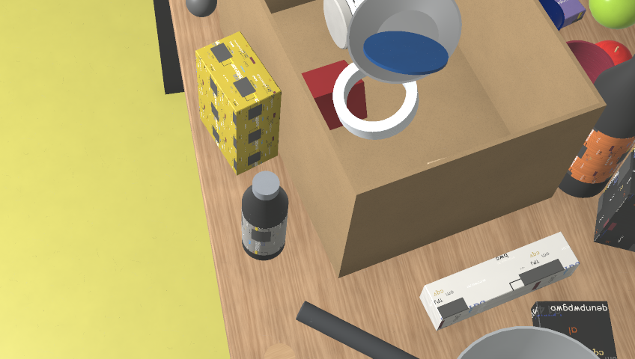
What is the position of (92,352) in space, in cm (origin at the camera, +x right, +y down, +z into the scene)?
(-45.5, 35.1, 202.6)

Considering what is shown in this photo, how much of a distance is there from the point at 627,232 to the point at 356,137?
1.169ft

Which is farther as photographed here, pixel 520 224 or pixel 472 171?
pixel 520 224

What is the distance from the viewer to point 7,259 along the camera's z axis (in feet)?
6.919

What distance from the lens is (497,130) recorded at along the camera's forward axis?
1.320 m

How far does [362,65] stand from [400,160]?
5.95 inches

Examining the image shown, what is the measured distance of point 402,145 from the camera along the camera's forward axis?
1300mm

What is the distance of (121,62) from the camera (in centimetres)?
236.2

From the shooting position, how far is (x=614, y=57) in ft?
4.324

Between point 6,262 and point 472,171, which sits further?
point 6,262

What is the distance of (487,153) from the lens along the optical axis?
1066 millimetres

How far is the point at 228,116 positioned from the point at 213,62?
0.065 m

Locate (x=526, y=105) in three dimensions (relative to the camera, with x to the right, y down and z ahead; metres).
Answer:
(0.261, -0.093, 1.250)

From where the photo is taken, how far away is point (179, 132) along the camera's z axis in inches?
89.84

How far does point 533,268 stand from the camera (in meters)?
1.188

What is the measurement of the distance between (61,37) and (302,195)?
1.332 metres

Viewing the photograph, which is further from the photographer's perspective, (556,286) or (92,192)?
(92,192)
